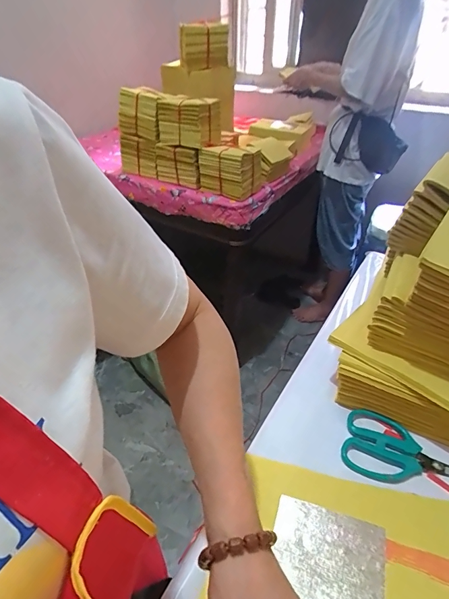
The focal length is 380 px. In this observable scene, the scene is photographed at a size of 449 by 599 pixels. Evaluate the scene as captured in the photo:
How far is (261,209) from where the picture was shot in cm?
127.0

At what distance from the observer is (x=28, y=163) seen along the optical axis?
0.574 feet

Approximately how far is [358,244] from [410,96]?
0.90 meters

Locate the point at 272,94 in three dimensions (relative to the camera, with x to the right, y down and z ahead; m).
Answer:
(0.257, -1.091, 2.027)

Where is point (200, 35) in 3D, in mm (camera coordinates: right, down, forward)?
(-87, -960, 1383)

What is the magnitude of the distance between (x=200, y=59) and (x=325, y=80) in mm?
466

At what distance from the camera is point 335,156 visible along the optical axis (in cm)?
144.4

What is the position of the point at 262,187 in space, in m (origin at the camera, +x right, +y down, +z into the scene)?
(0.134, -0.392, 1.336)

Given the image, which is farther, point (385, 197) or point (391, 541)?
point (385, 197)

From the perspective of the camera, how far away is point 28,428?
0.472 ft

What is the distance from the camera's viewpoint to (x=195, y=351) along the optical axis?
0.33 m

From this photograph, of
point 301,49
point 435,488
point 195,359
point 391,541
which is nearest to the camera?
point 195,359

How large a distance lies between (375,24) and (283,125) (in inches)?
25.52

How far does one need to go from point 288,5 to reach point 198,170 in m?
1.15

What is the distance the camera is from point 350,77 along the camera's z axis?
131.6 cm

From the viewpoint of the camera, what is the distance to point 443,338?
42.1 centimetres

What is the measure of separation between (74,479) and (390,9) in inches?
50.80

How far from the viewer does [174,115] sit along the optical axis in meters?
1.22

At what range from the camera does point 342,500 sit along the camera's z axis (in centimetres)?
39.1

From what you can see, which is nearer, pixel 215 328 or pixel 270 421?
pixel 215 328

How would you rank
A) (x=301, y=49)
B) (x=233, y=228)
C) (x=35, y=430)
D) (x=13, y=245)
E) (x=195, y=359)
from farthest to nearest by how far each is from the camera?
(x=301, y=49) > (x=233, y=228) > (x=195, y=359) > (x=13, y=245) > (x=35, y=430)

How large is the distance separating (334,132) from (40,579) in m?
1.56

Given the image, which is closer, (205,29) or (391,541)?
(391,541)
